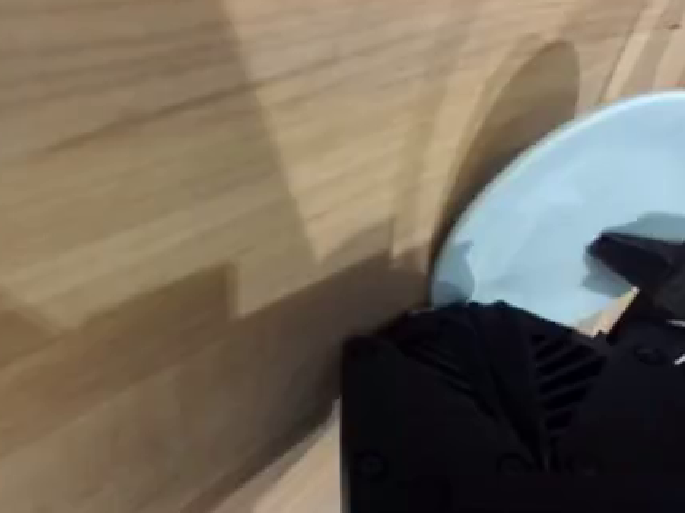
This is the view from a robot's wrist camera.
(1) distance from camera to the surface at (27, 105), in inches? Round it. Digits only.
Solution: 3
(2) In three-dimensional space, how far apart are the surface at (264, 142) and the surface at (359, 300), in inches? Round it. Digits only.
Solution: 3
(3) Quick one: depth of the surface at (439, 185), in inches? Round it. Digits only.
Solution: 6
(4) How far into the scene is the surface at (48, 180), counting from the camera, in inches? Round it. Digits only.
Solution: 3
(5) How far does the camera sit from the surface at (426, 404), in inches? Round it. Digits only.
Solution: 6
(6) how far away is the surface at (439, 185) from the surface at (27, 105)
I need it in inches. Round it. Digits only.
Solution: 5
(7) Which is the closer of the two, the surface at (264, 142) or the surface at (359, 300)?
Solution: surface at (264, 142)
